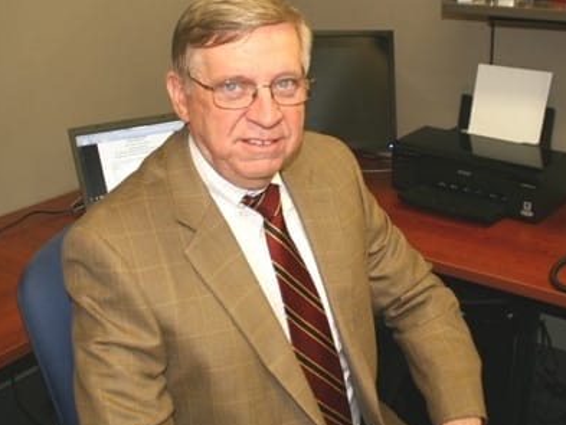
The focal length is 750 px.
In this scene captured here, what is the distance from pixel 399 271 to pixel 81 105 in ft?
3.98

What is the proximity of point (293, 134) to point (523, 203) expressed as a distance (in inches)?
37.3

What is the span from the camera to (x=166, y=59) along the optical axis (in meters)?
2.44

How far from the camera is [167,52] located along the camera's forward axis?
244 cm

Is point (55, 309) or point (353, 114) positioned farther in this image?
point (353, 114)

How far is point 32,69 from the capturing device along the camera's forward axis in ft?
6.81

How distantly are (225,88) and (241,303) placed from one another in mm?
327

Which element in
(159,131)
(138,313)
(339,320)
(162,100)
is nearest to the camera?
(138,313)

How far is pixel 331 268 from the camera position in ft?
4.21

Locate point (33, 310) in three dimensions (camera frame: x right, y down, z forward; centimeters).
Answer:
(-37, 15, 115)

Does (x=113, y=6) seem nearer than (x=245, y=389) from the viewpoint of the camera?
No

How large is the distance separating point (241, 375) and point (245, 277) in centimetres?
15

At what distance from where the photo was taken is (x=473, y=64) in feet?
7.33

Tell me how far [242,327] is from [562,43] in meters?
1.40

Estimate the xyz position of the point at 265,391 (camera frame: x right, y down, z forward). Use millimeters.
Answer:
(-27, 278, 1170)

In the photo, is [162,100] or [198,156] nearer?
[198,156]

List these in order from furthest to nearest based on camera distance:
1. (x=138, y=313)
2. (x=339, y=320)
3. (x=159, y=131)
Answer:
(x=159, y=131) → (x=339, y=320) → (x=138, y=313)

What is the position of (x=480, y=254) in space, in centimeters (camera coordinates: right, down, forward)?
(47, 10, 178)

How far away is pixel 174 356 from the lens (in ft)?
3.70

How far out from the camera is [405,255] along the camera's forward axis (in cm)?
146

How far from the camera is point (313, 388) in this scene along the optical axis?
1.24 metres

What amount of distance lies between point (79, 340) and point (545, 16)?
131 centimetres

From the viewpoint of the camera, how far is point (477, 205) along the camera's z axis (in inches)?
77.6
